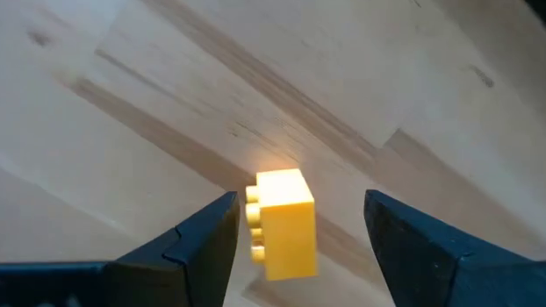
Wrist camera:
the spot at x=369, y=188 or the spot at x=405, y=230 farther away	spot at x=369, y=188
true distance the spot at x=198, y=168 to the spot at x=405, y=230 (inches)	3.3
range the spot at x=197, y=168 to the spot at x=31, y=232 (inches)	3.1
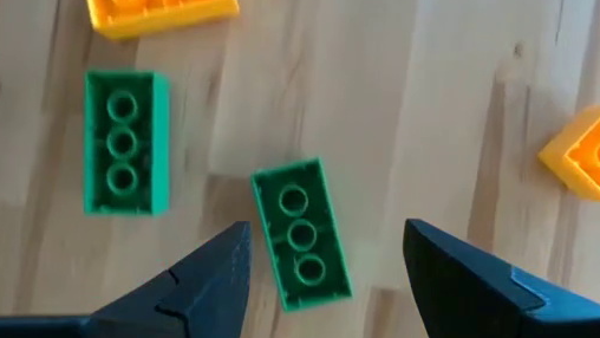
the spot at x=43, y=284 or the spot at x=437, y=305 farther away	spot at x=43, y=284
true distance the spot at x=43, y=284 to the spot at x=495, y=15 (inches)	10.4
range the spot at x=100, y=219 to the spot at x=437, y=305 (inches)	6.6
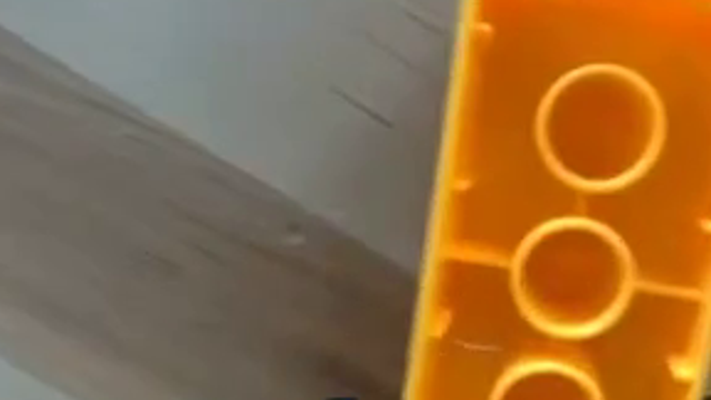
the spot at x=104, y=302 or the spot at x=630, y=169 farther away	spot at x=104, y=302
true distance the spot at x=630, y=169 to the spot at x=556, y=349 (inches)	0.8
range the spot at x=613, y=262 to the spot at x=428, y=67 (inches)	1.4
